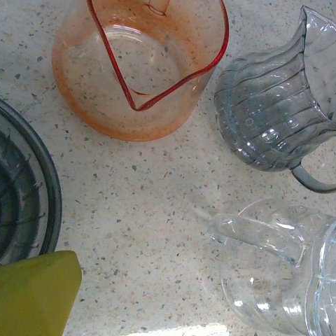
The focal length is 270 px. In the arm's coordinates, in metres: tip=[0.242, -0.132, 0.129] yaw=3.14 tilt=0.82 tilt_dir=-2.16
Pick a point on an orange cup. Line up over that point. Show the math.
Orange cup: at (139, 70)
Going straight down, the gripper lands at: (130, 241)
Offset right in the image ≈ 0.000 m
Offset up in the image ≈ 0.132 m
Image right, in the arm's axes = (cos(yaw), sin(yaw)) = (cos(3.14), sin(3.14)) = (-1.000, 0.002)
Image up, in the arm's axes = (-sin(yaw), cos(yaw)) = (-0.002, -1.000)
Move = offset right · image right + offset up · image up = 0.000 · (-1.000, 0.002) + 0.132 · (-0.002, -1.000) = (0.000, -0.132) m
Target = tip + move = (0.242, -0.132) + (0.000, -0.132) = (0.242, -0.264) m
Distance to move = √(0.000² + (-0.132)²) = 0.132 m
Lined up already (within 0.02 m)? 0.132 ≥ 0.02, so no
